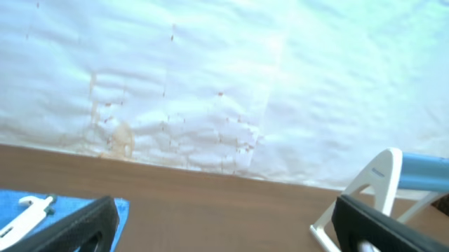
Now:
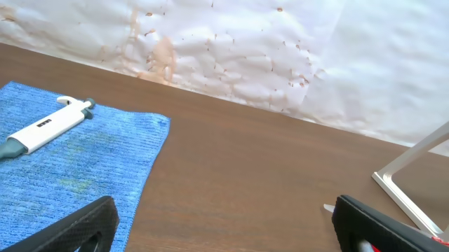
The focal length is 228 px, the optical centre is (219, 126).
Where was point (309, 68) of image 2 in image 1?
[251, 136]
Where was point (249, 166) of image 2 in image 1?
[201, 239]
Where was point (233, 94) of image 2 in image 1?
[188, 163]
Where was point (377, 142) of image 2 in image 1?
[318, 191]
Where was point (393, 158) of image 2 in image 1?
[330, 206]
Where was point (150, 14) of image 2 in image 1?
[109, 104]
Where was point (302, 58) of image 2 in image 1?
[244, 129]
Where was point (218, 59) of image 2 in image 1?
[172, 136]
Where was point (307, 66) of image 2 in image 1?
[249, 135]
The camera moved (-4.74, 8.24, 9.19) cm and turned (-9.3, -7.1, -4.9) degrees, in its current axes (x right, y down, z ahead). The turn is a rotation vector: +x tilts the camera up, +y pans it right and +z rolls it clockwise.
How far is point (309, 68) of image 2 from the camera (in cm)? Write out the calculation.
Match in image 1: (251, 136)
Lens distortion: small
Without the rotation = (251, 136) rotated by (9.3, 7.1, 4.9) degrees = (281, 103)
Disparity in y = 103 − 68 = 35 px
Pixels from centre = 103 − 126 = -23 px
Depth = (focal length × move down − pixels from centre × move ahead) / disparity = (228 × 8.24 − (-23) × 9.19) / 35 = (1878.72 − (-211.37)) / 35 = 2090.09 / 35 = 59.7 cm
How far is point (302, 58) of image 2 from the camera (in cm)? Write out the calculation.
Match in image 1: (244, 129)
Lens distortion: small
Without the rotation = (244, 129) rotated by (9.3, 7.1, 4.9) degrees = (275, 95)
Disparity in y = 95 − 58 = 37 px
Pixels from centre = 95 − 126 = -31 px
Depth = (focal length × move down − pixels from centre × move ahead) / disparity = (228 × 8.24 − (-31) × 9.19) / 37 = (1878.72 − (-284.89)) / 37 = 2163.61 / 37 = 58.5 cm
